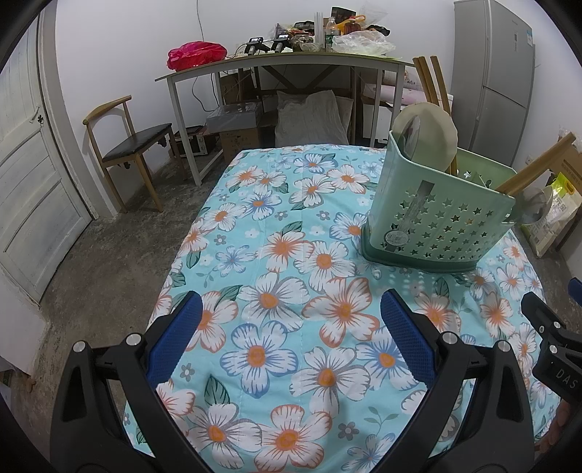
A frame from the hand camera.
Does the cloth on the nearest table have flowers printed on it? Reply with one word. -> Yes
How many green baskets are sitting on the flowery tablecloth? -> There is one green basket on the tablecloth.
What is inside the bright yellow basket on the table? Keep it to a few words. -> The basket is green, not yellow.
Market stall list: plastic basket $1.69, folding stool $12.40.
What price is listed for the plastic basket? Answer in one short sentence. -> The plastic basket is listed at $1.69.
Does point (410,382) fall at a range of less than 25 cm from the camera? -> yes
